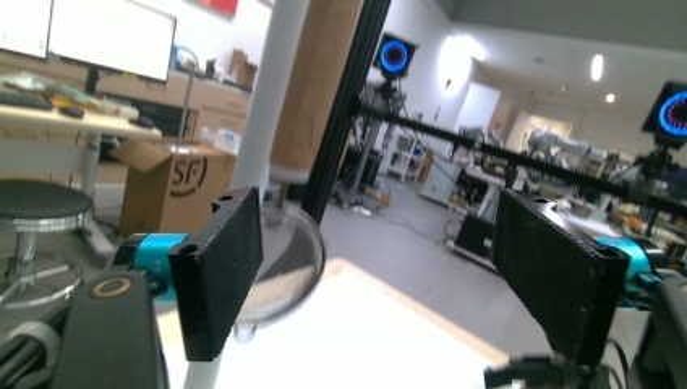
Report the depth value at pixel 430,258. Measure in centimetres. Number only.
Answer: 298.7
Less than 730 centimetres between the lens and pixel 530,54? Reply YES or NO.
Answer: YES.
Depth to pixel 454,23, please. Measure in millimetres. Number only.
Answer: 5511
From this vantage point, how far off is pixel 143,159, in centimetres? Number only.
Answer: 158.9
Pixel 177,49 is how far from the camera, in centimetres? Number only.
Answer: 254.2
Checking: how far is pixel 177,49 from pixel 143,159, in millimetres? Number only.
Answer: 1343
